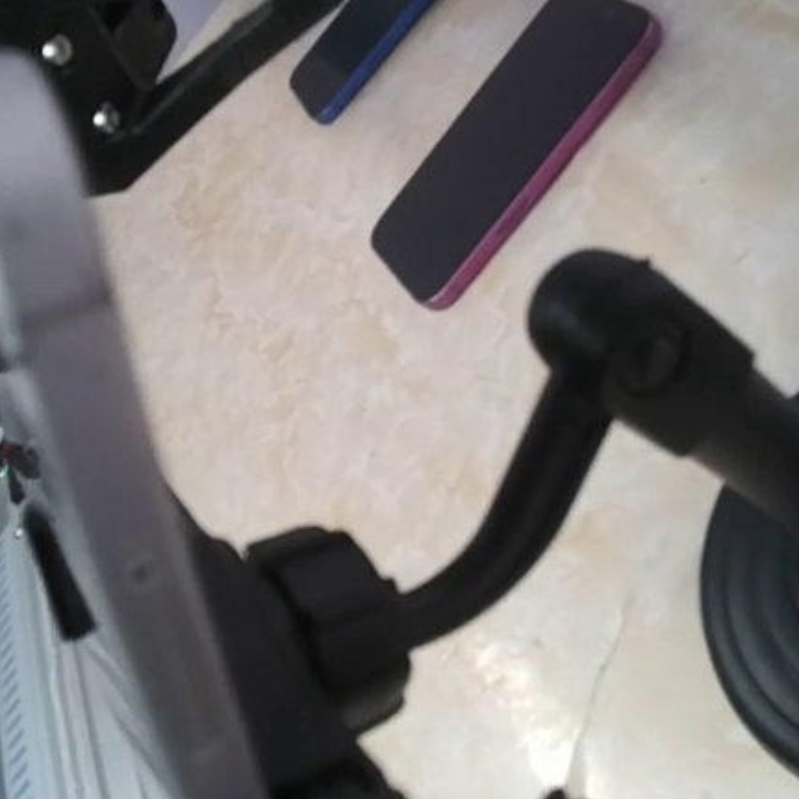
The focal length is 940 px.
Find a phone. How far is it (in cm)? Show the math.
Position in the image: (586, 45)
Edges: (399, 281), (622, 1)
Apparent size = sqrt((622 - 399)**2 + (281 - 1)**2) = 358 px
Real size ~ 14.4 cm
Depth = focal length * real size / apparent size = 940 * 14.4 / 358 = 37.8 cm
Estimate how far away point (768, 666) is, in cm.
20.6
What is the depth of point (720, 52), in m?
0.32
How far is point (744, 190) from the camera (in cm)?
28.6
